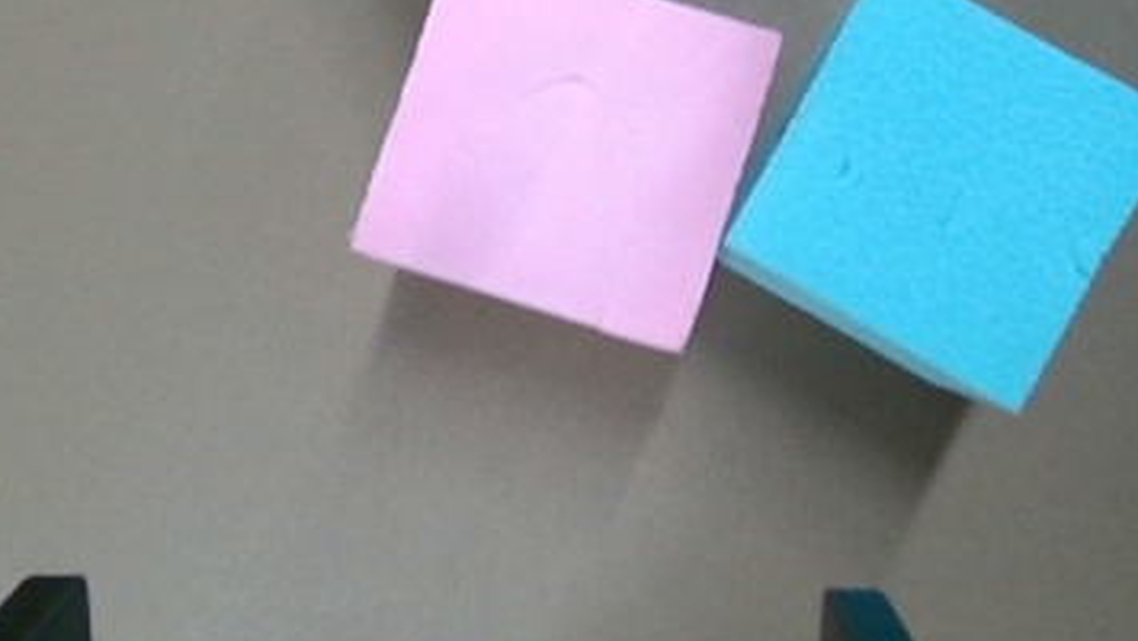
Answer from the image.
Input: To put the pink block at [572, 129] where the sky-blue block at [944, 200] is, should it go right or left in the photo?
Output: right
Input: Considering the gripper fingers open to 100 mm, is the sky-blue block at [944, 200] narrow enough to fit between them? Return a boolean.
Output: true
